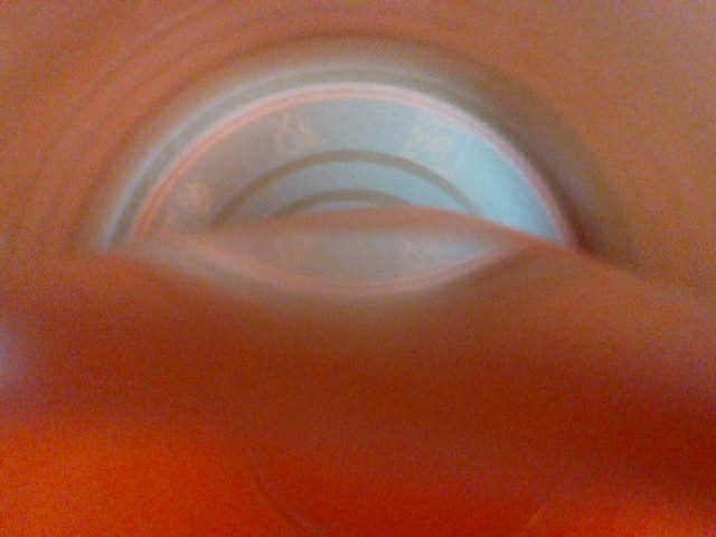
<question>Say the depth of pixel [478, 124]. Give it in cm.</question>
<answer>11.8</answer>
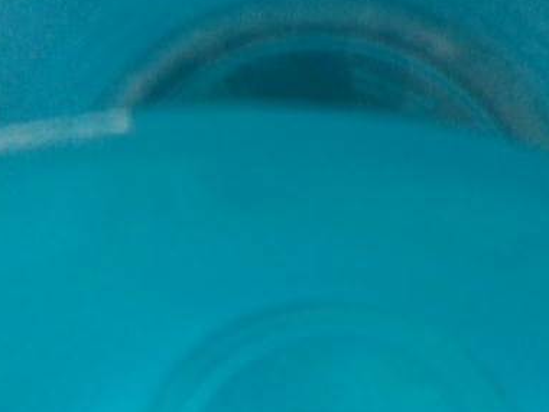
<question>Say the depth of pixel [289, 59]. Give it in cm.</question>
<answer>15.8</answer>
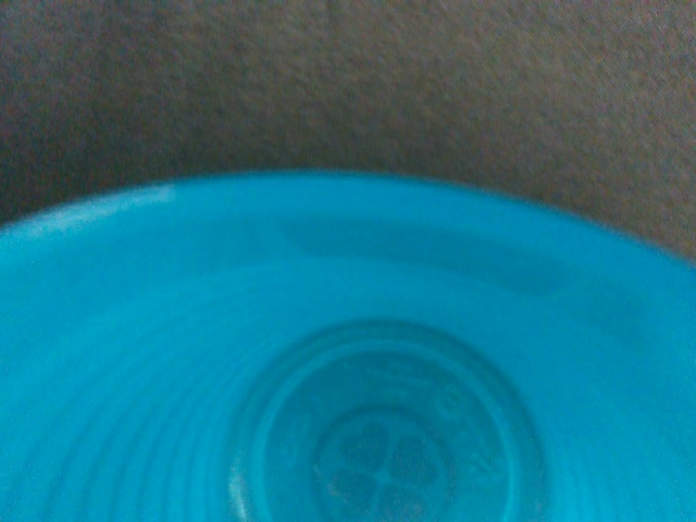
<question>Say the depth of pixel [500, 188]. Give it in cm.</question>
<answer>14.1</answer>
